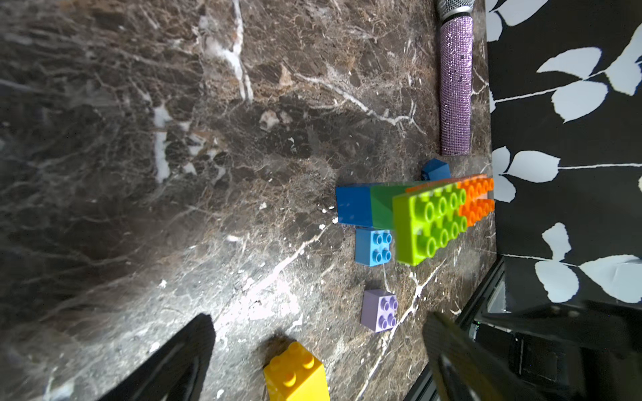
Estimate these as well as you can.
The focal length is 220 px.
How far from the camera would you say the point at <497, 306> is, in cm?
57.0 cm
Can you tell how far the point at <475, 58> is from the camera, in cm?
47.3 cm
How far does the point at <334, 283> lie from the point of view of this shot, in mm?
210 mm
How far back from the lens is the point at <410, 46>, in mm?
300 mm
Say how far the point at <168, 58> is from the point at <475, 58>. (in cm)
58.0 cm
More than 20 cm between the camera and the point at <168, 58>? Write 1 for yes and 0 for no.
0
